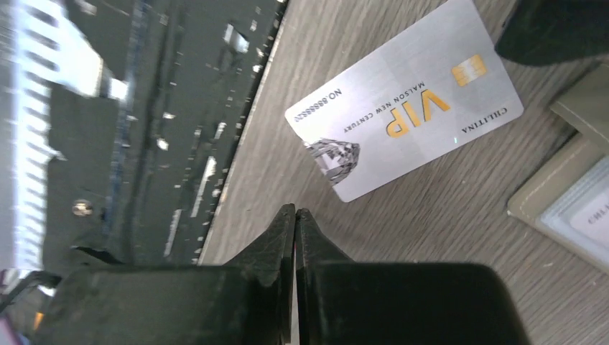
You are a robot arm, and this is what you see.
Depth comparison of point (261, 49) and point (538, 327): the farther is point (538, 327).
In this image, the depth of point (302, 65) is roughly 13.6 centimetres.
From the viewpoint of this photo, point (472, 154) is 13.4 centimetres away.
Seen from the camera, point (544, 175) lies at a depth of 12.6 centimetres.
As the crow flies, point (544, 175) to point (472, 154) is 2.8 centimetres.
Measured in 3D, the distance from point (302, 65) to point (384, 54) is 3.5 centimetres.
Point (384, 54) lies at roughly 12.7 centimetres from the camera.
